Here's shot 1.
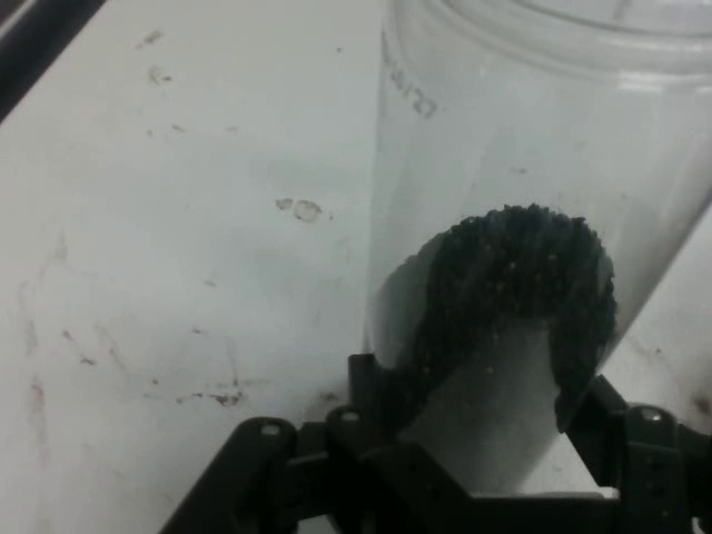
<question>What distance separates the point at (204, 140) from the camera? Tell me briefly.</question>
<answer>About 32.8 cm.</answer>
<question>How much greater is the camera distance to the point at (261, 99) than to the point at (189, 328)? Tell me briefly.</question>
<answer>9.3 cm behind.</answer>
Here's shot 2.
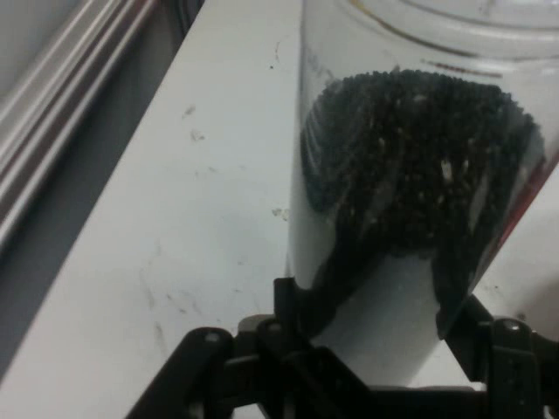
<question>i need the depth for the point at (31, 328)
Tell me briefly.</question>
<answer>Its depth is about 36.4 cm.</answer>
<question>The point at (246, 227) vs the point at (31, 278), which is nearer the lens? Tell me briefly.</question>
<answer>The point at (246, 227) is closest.</answer>
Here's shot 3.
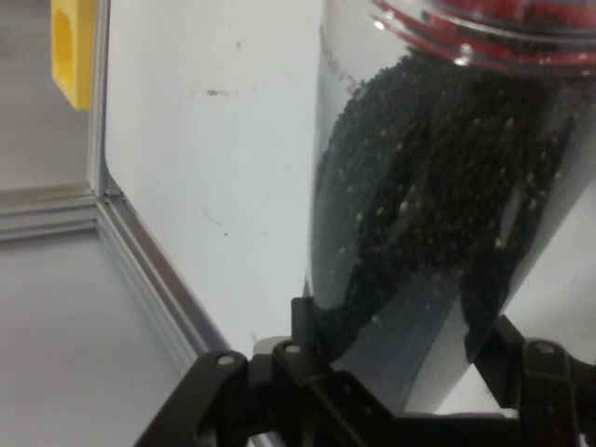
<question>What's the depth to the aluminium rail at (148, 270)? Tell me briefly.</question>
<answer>Approximately 84.6 cm.</answer>
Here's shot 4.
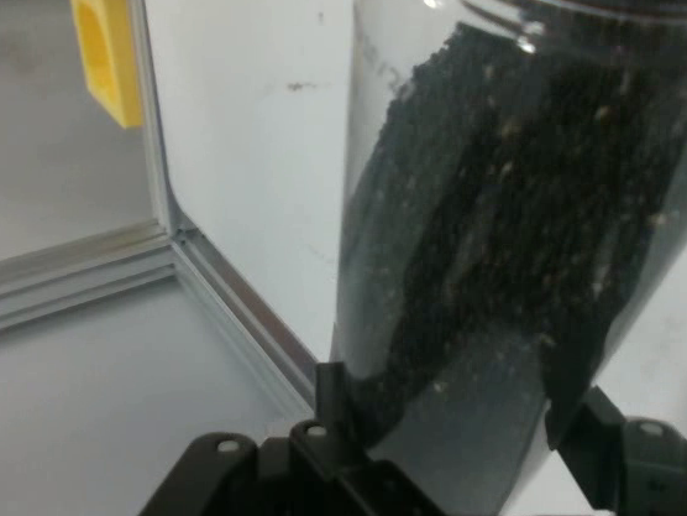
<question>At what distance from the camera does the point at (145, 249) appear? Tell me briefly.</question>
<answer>Somewhere near 94.8 cm.</answer>
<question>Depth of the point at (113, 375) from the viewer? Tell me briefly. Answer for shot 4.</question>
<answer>The depth is 82.6 cm.</answer>
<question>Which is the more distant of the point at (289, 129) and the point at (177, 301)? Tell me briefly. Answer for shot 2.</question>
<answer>The point at (289, 129), by depth.</answer>
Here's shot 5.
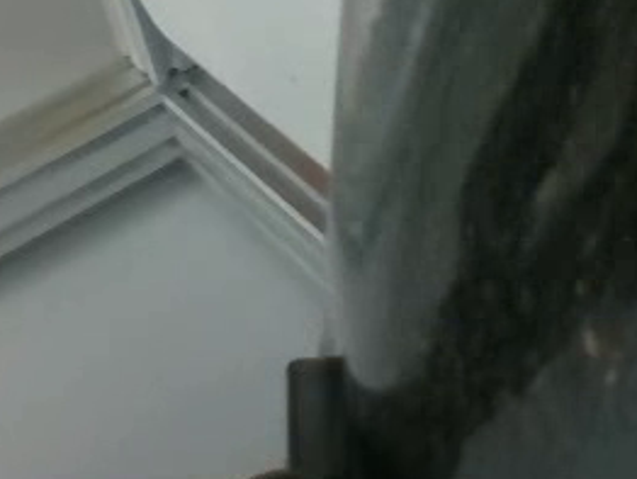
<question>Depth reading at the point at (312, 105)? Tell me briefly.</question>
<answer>It's 63.3 cm away.</answer>
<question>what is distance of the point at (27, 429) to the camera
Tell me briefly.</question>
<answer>Looks like 83.7 cm.</answer>
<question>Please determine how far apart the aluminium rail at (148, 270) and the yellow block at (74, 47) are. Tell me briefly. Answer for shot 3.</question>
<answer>Straight line: 35.2 cm.</answer>
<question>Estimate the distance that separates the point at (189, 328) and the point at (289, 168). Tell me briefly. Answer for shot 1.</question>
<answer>About 9.8 cm.</answer>
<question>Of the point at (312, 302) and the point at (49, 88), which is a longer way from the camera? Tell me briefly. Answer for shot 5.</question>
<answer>That's the point at (49, 88).</answer>
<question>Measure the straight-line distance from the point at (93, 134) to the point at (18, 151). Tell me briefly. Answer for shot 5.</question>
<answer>4.9 cm</answer>
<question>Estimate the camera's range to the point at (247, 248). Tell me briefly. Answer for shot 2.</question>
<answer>Somewhere near 39.2 cm.</answer>
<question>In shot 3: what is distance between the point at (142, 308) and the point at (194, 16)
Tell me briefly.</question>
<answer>Roughly 46.5 cm in a straight line.</answer>
